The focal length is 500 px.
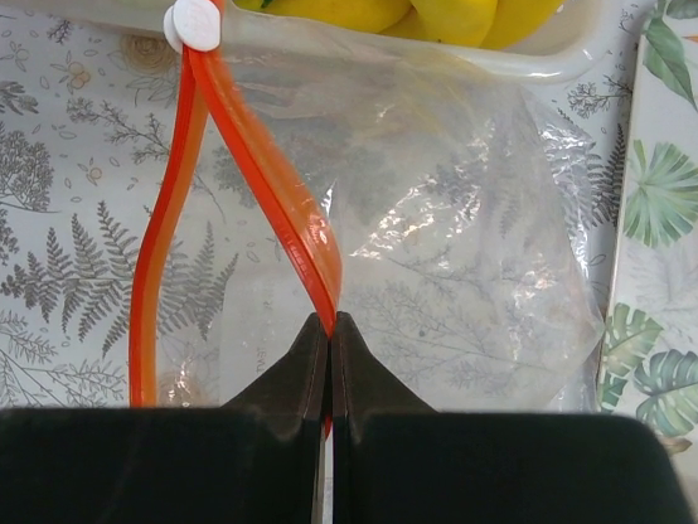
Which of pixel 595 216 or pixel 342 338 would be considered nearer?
pixel 342 338

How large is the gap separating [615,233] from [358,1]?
0.228 metres

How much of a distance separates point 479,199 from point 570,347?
116 mm

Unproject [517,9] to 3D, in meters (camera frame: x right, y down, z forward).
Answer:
(0.078, -0.118, 0.230)

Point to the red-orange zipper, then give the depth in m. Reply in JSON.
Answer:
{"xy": [253, 142], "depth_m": 0.126}

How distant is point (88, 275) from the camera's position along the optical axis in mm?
319

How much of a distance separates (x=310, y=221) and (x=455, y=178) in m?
0.228

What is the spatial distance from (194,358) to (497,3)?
0.265m

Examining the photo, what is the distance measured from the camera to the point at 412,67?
23.0 centimetres

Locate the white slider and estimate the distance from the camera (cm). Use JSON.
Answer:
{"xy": [197, 19], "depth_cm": 13.2}

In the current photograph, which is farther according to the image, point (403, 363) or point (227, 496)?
point (403, 363)

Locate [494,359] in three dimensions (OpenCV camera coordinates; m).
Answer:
(0.097, 0.065, 0.332)

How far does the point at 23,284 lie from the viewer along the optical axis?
31.7 centimetres

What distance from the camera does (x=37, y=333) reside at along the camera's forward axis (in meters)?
0.316

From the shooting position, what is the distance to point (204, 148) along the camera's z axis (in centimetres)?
32.6

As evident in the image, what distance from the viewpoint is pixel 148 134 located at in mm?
324

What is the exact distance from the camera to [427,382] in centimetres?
32.9

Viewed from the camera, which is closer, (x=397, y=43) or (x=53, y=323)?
(x=397, y=43)

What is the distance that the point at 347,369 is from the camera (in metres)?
0.098
